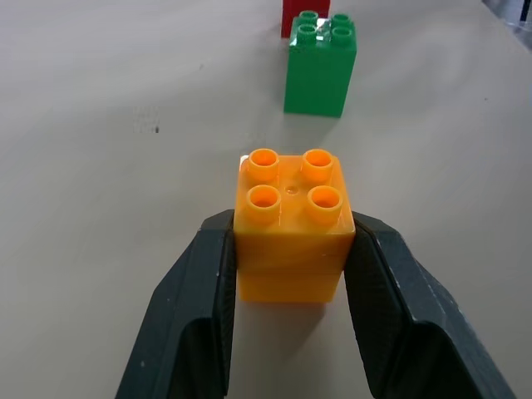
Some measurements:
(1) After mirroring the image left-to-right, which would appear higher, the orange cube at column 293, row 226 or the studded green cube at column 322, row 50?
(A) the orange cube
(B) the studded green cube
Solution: B
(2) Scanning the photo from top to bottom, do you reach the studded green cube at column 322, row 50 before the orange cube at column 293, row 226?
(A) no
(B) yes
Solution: B
